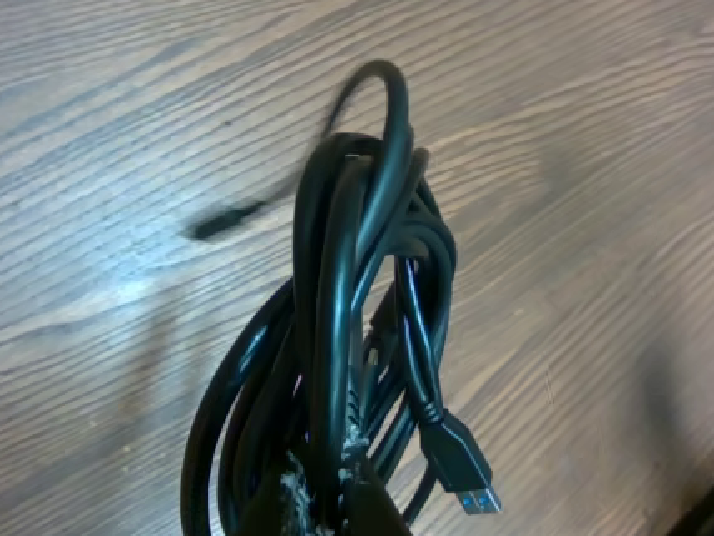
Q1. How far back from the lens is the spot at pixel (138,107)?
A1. It's 313 mm away.

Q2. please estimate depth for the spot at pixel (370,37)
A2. I'd estimate 391 mm.

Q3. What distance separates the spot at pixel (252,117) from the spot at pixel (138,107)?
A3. Best guess: 68 mm.

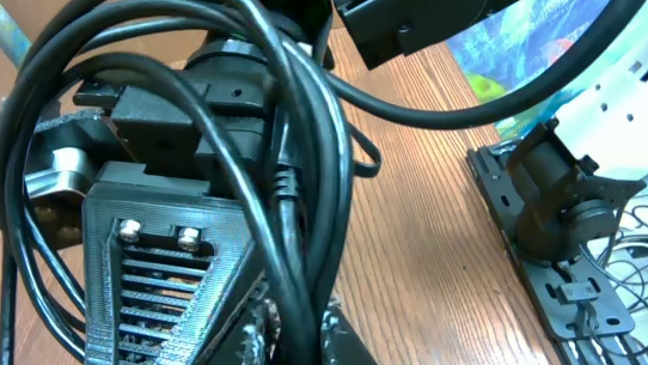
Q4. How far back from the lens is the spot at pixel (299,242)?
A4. It's 92 mm away.

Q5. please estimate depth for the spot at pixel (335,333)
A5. I'd estimate 76 mm.

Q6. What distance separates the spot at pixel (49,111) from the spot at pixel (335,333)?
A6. Best guess: 138 mm.

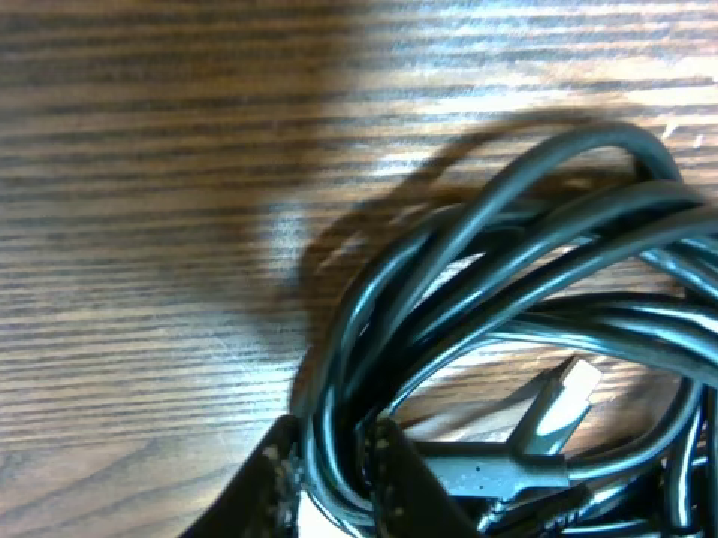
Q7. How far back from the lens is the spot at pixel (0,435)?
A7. It's 109 mm away.

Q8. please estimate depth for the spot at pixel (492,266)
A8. I'd estimate 85 mm.

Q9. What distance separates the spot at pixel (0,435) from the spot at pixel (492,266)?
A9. Best guess: 115 mm.

